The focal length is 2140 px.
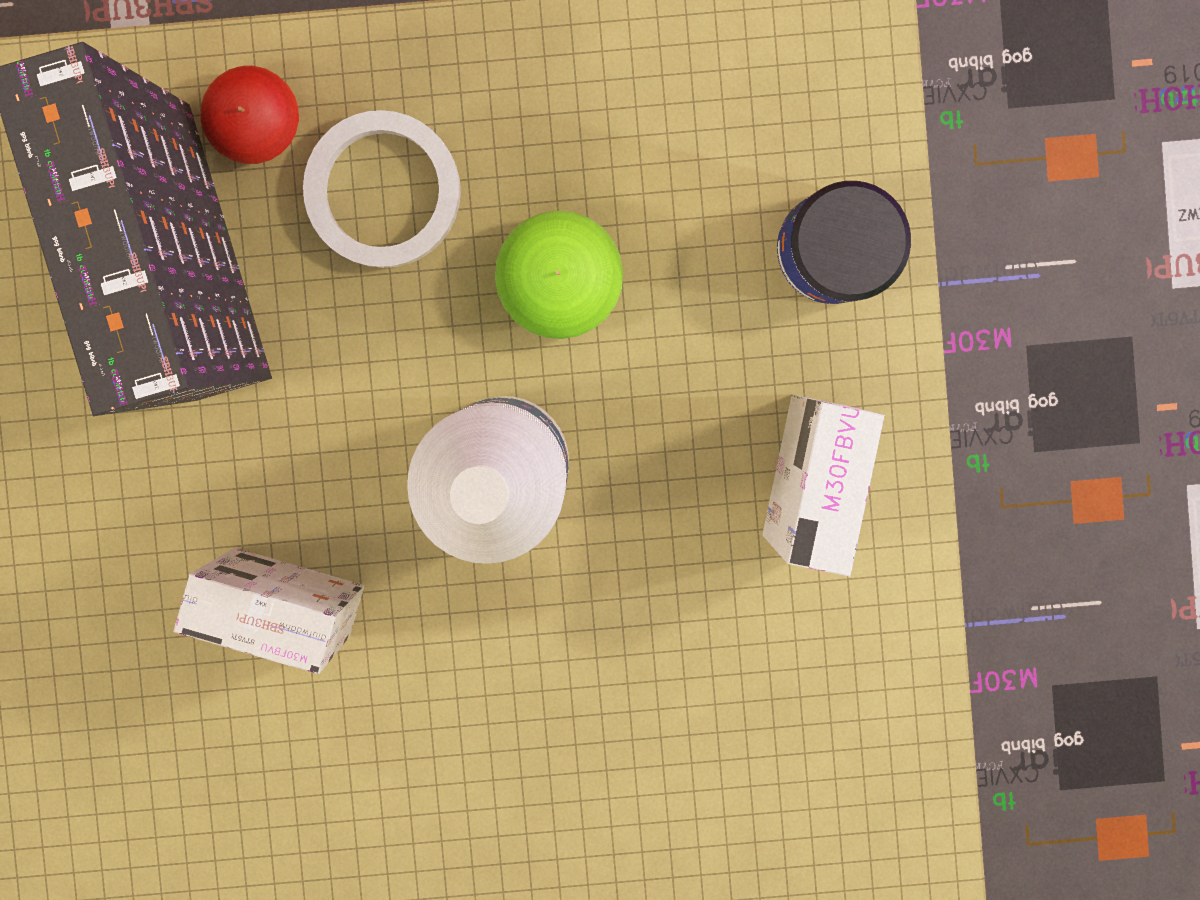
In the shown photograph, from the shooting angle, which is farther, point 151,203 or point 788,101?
point 788,101

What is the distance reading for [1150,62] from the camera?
213.8 centimetres

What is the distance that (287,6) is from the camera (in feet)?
6.99

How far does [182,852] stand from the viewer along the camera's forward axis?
143.8cm

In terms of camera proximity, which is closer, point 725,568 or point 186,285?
point 186,285

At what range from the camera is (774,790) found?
1438 millimetres

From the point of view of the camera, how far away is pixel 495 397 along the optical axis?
1.39 m

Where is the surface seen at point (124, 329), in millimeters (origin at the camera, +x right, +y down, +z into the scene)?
(-250, -63, 1122)

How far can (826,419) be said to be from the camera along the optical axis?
1.24m

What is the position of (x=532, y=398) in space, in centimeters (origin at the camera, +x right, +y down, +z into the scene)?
(-4.5, -3.4, 142.4)

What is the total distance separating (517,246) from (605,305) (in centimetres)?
6.7

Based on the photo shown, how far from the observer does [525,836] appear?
1.44 m

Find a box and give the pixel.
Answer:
(129,232)

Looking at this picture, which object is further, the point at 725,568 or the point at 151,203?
the point at 725,568

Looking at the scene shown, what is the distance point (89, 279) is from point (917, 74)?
1.912 ft

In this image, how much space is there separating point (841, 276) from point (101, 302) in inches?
17.81

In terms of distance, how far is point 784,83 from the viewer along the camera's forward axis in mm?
1414

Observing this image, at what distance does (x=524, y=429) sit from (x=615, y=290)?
21.1 cm
